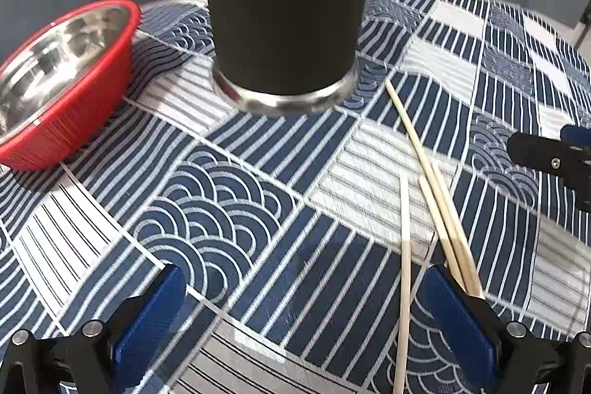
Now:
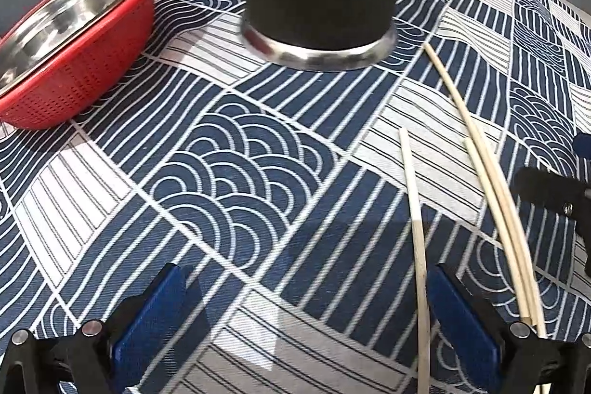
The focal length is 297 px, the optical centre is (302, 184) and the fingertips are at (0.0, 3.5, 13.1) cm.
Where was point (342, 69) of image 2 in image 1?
[304, 114]
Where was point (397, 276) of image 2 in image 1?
[348, 307]
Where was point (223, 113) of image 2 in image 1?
[195, 162]
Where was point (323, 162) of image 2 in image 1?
[283, 208]
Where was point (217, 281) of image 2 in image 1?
[193, 312]
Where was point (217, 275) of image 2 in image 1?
[193, 307]
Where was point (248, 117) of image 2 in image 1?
[217, 167]
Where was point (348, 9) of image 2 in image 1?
[308, 53]
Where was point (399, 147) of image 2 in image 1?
[353, 189]
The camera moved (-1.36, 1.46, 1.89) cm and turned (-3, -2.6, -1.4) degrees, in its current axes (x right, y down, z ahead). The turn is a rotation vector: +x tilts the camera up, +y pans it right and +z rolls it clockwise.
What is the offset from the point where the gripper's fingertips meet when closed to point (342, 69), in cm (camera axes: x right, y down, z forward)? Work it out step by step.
Match in image 1: (304, 114)
Lens distortion: too large to triangulate
Estimated depth ≈ 17.4 cm
Right of the camera ≈ 2.5 cm
Down from the camera ≈ -7.1 cm
Offset = (right, down, depth) − fingertips = (2.5, -7.1, 17.4) − (0.0, 3.5, 13.1) = (2.5, -10.6, 4.3) cm
Between the fingers? no
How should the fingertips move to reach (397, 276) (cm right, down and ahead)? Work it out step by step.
Match in image 1: (348, 307)
Lens distortion: too large to triangulate
Estimated depth ≈ 11.7 cm
Right of the camera ≈ 4.0 cm
Down from the camera ≈ 3.9 cm
Offset = (right, down, depth) − fingertips = (4.0, 3.9, 11.7) − (0.0, 3.5, 13.1) = (4.0, 0.4, -1.4) cm
Between the fingers? maybe
